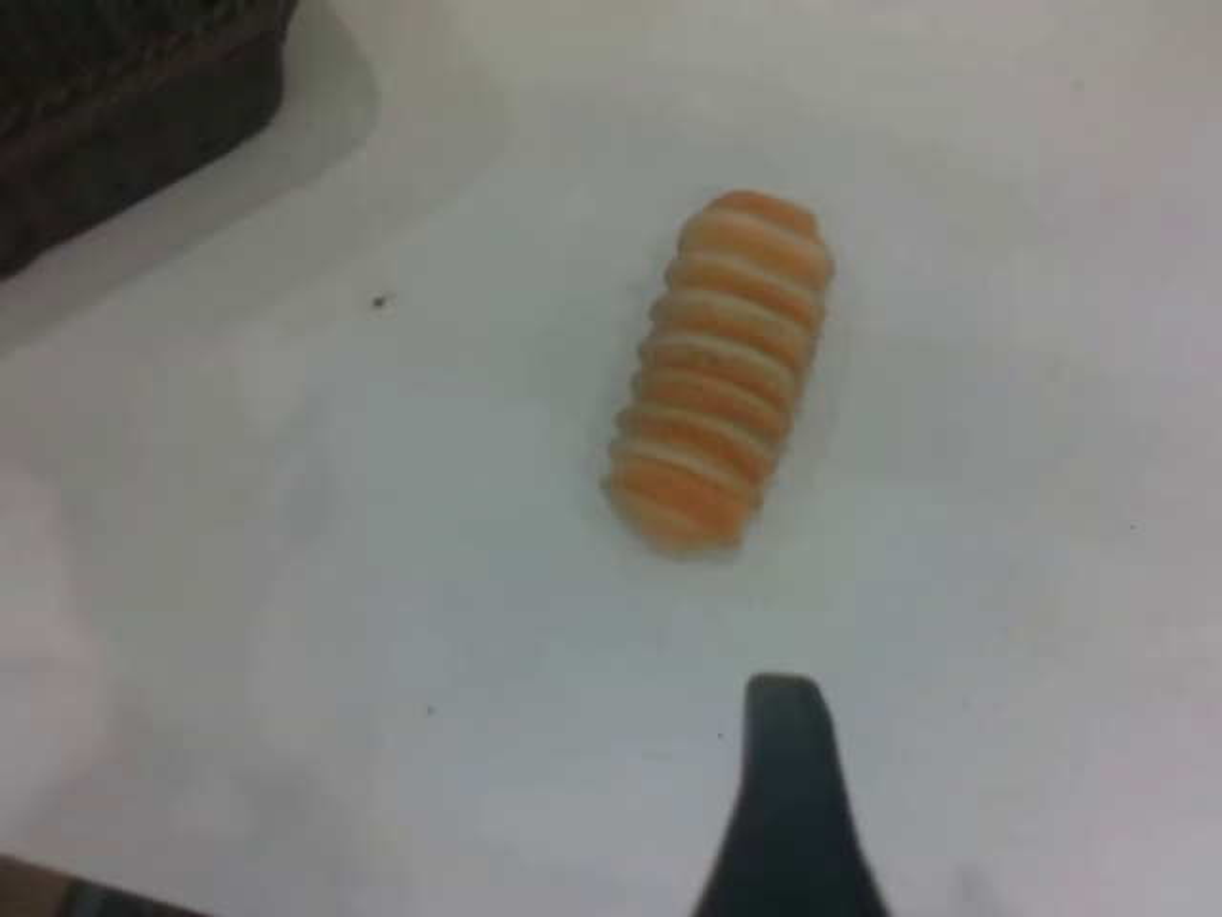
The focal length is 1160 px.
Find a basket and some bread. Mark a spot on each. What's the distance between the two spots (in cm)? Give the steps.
Basket: at (134, 98), depth: about 45.1 cm
Bread: at (724, 369), depth: about 41.8 cm
Gap across the image: about 24.8 cm
Depth gap = 45.1 - 41.8 = 3.3 cm
Distance = sqrt(gap across the image^2 + depth gap^2) = sqrt(24.8^2 + 3.3^2) = 25.0 cm
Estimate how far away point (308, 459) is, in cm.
46.5
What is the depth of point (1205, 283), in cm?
46.4
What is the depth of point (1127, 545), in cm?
43.0
